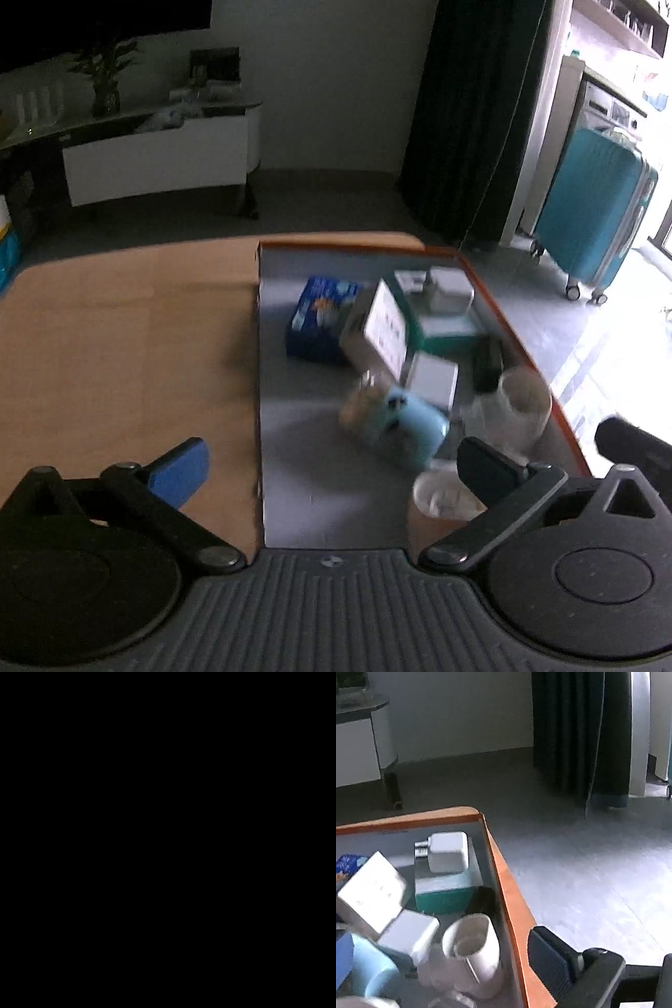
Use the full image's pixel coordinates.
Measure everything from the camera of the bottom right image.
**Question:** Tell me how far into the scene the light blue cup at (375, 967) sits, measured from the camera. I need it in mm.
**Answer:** Approx. 258 millimeters

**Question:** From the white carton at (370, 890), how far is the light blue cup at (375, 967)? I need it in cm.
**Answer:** Approx. 9.2 centimeters

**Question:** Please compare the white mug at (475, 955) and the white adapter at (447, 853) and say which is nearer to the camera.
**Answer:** The white mug

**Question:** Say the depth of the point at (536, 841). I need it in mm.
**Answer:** Approx. 1232 millimeters

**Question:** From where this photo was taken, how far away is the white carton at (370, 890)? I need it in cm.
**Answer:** Approx. 33.0 centimeters

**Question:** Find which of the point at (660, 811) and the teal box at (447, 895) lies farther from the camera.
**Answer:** The point at (660, 811)

